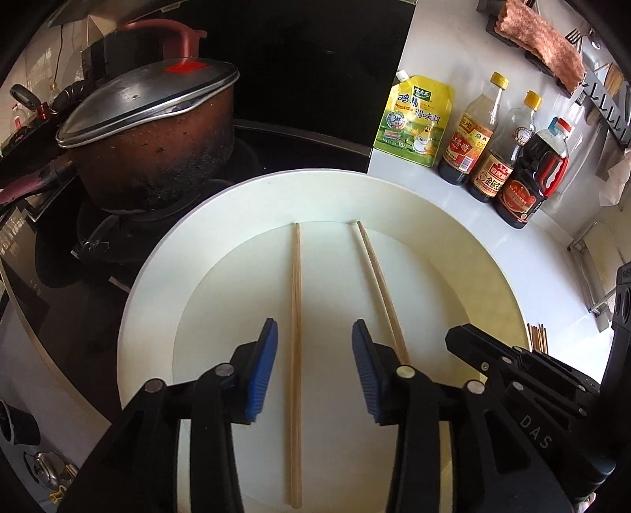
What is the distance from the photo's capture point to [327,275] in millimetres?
205

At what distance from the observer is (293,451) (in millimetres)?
123

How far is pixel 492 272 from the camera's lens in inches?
6.86

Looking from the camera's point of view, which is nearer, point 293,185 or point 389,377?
point 389,377

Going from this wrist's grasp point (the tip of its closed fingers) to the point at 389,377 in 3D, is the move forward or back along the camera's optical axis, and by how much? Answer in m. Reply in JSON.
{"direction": "back", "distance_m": 0.054}

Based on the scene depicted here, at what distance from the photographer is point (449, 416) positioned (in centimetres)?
6.2

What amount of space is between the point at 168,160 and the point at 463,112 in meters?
0.479

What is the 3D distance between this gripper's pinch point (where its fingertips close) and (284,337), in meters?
0.048

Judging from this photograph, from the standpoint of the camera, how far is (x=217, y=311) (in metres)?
0.172

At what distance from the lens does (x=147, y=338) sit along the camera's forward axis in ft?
0.386

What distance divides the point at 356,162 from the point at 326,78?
0.154 m

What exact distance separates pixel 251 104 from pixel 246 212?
31.6 cm

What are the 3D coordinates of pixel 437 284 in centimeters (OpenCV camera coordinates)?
(12.2, 1.9, 21.8)

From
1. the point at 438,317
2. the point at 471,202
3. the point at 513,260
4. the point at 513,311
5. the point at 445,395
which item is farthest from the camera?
the point at 471,202

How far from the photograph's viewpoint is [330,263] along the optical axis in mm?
212

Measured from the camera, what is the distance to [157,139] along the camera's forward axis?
0.420 feet

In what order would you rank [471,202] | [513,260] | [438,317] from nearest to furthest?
[438,317] < [513,260] < [471,202]

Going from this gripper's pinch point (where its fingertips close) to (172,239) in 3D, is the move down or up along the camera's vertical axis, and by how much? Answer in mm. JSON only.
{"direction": "up", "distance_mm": 51}

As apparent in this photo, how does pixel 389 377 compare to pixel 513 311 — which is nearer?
pixel 389 377

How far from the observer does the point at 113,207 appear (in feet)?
0.515

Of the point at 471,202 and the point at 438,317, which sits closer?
the point at 438,317

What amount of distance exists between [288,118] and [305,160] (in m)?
0.109

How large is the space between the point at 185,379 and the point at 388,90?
0.437 meters

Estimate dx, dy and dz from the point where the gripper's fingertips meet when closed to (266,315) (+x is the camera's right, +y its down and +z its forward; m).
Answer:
(-0.036, 0.003, 0.047)

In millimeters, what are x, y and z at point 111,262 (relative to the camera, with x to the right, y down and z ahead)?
(-183, -2, 159)

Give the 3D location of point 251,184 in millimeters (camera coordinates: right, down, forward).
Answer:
(-49, -62, 175)

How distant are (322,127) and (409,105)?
167 millimetres
